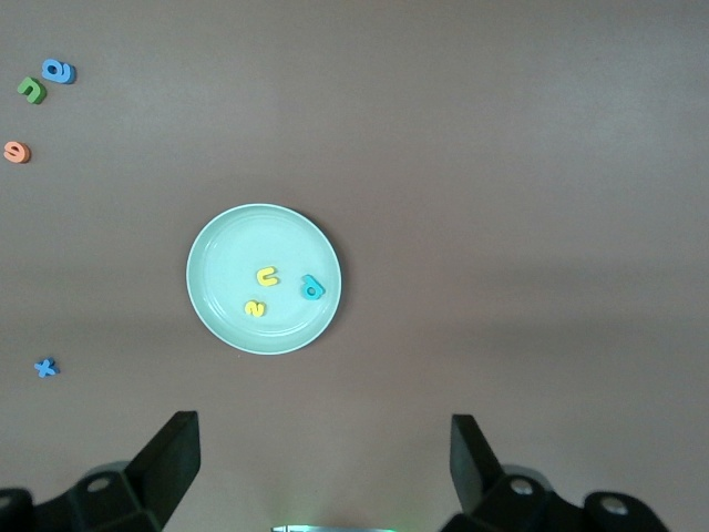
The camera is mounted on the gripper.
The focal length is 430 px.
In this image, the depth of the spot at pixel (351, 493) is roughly sixty-four centimetres.
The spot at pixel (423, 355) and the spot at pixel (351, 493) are twenty-five centimetres apart.
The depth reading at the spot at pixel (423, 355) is fifty-nine centimetres.
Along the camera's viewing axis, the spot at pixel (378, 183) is fifty-four centimetres out.
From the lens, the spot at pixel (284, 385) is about sixty-one centimetres away.
